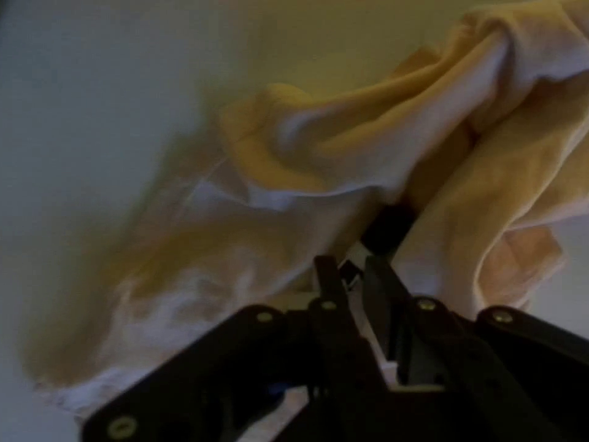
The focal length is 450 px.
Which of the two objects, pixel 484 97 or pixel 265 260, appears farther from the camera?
pixel 265 260

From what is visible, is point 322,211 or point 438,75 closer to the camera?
point 438,75

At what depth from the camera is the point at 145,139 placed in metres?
0.26

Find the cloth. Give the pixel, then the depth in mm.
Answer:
(513, 178), 197 mm

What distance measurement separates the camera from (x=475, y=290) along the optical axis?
0.671 ft

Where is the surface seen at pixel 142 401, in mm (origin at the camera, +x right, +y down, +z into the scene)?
(-30, 36, 87)

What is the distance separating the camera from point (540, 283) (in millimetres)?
233

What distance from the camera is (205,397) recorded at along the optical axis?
0.09 metres

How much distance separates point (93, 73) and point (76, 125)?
0.03 m

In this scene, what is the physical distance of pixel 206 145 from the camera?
0.838 ft

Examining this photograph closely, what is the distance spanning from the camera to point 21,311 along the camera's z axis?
317mm

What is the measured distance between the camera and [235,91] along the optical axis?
24.5 centimetres

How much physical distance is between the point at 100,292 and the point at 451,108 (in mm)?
238

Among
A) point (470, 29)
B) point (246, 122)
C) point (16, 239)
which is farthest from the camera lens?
point (16, 239)

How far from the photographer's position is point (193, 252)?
0.27 metres

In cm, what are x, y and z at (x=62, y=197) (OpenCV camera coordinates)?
(-15.1, -1.5, 28.5)

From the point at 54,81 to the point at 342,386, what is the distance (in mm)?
262

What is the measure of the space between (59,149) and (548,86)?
0.27 metres
